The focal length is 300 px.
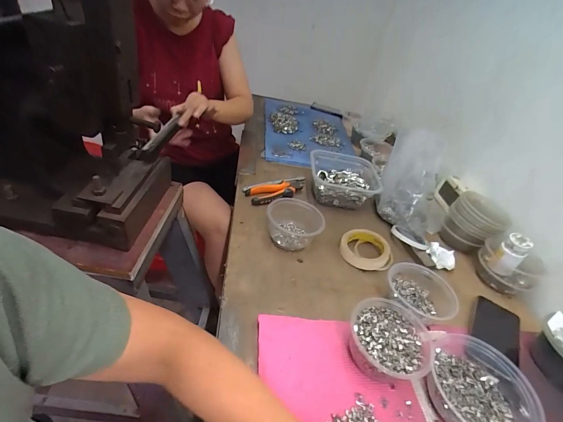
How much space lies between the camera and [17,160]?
52.6 cm

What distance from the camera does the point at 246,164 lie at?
2.664 ft

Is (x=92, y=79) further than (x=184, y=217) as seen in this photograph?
No

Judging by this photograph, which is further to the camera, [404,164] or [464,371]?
[404,164]

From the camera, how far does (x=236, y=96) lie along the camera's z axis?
92.3 centimetres

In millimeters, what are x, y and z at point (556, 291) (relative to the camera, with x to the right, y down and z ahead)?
(522, 153, 576)

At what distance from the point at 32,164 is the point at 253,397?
53.9cm

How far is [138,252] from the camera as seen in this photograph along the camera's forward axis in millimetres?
574

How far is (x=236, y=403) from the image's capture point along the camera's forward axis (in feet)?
0.98

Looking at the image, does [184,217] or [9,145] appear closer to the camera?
[9,145]

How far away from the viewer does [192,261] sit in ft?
2.94

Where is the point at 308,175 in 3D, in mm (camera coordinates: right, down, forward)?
(74, -96, 825)

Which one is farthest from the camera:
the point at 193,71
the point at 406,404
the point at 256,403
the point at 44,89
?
the point at 193,71

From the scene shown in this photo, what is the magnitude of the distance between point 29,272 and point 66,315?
4.5 cm

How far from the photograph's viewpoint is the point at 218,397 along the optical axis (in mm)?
304

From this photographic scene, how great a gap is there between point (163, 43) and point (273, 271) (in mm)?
643

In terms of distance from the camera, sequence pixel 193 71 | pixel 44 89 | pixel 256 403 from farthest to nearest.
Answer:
pixel 193 71 > pixel 44 89 > pixel 256 403

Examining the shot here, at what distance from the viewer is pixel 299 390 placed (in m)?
0.40

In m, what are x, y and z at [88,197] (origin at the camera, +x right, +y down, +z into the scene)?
(-0.331, -0.023, 0.521)

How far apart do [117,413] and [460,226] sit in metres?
0.96

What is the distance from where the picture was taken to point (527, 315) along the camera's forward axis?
596mm

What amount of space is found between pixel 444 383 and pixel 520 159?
637mm

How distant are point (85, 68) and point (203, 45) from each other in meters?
0.48
